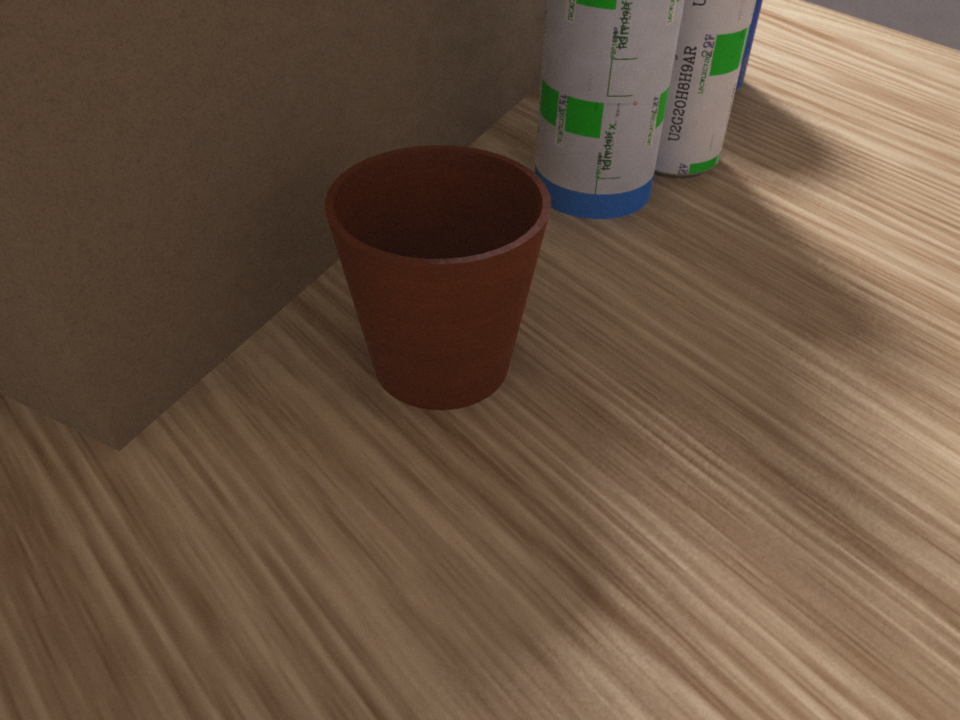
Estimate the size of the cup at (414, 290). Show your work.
Actual size ≈ 10.1 cm
Edges: (388, 392), (453, 146)
Size in pixels = √((453 − 388)² + (392 − 146)²) = 254 px
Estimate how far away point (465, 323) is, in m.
0.29
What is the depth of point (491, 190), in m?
0.33
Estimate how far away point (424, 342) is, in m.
0.30
